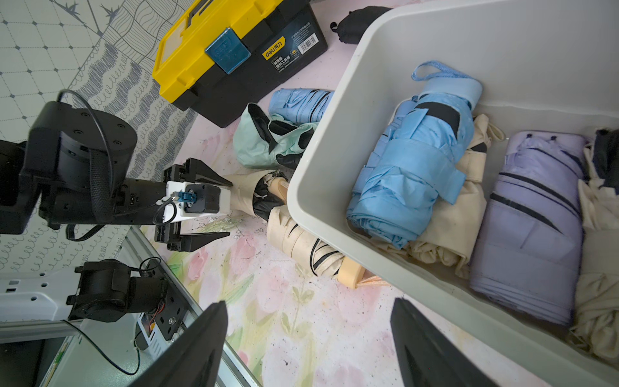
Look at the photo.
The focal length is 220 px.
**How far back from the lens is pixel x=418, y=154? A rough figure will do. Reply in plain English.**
I'd estimate 20 cm.

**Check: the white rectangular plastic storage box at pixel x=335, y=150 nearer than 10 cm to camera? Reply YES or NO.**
NO

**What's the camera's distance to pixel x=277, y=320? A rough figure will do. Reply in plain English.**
Roughly 32 cm.

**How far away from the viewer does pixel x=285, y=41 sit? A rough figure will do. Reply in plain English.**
The camera is 43 cm from pixel x=285, y=41.

